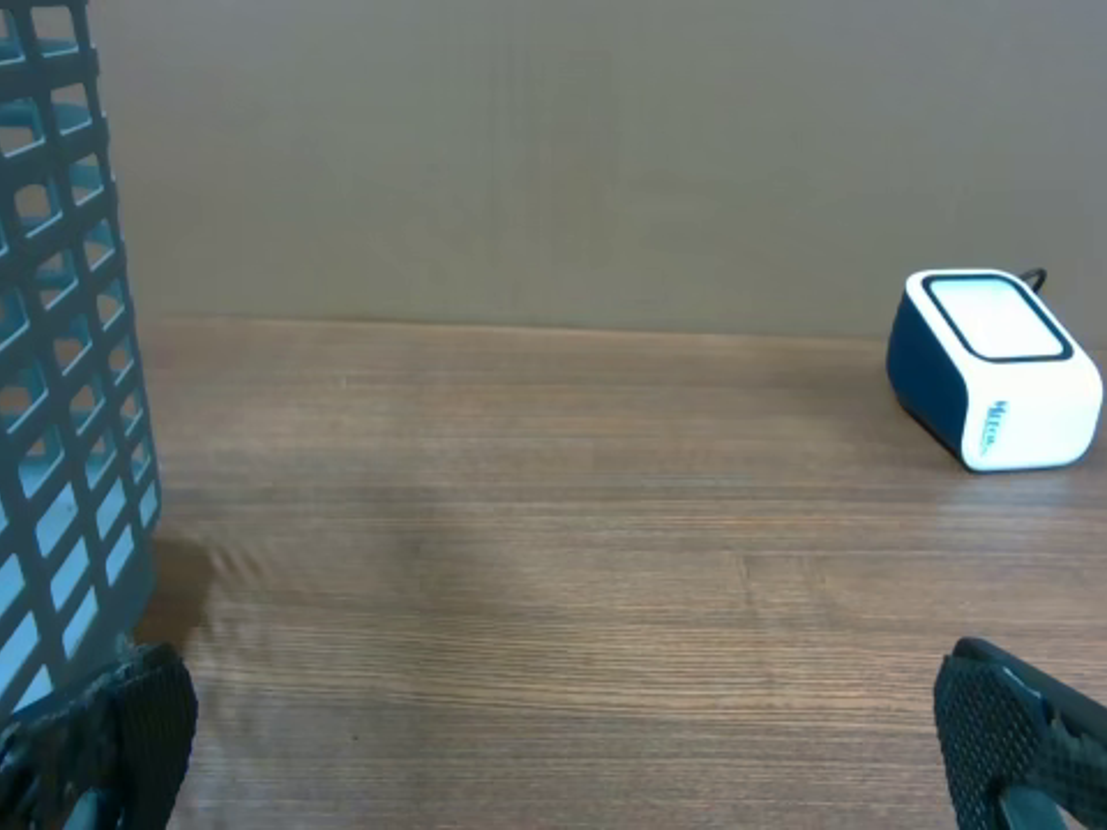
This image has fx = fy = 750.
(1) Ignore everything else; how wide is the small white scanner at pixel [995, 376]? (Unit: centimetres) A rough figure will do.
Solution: 15cm
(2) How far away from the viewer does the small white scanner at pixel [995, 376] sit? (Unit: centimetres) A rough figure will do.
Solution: 43cm
